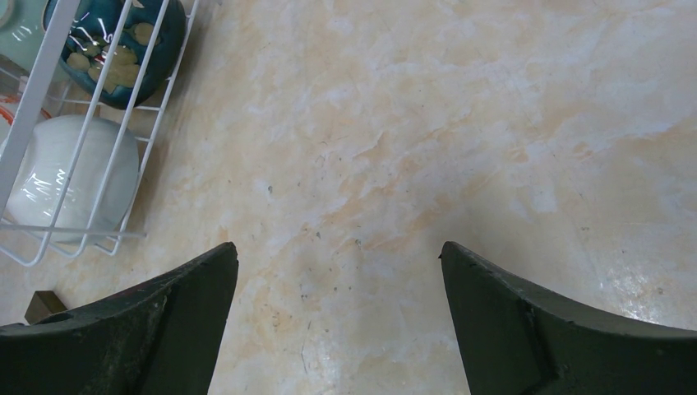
**Question:** From the wrist camera, does the dish rack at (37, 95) show up left or right of the gripper?
a) right
b) left
**Answer:** b

**Question:** Where is the white bowl at (34, 195) left-right relative to the gripper fingers, and how far?
a) left: 9 inches
b) right: 9 inches
**Answer:** a

**Question:** i need the depth for the dish rack
a) 5 inches
b) 31 inches
c) 9 inches
d) 16 inches
**Answer:** c

**Question:** How much does the wrist need to advance for the fingertips to be even with the white bowl at (34, 195)?
a) 7 inches
b) 22 inches
c) 4 inches
d) 12 inches
**Answer:** c

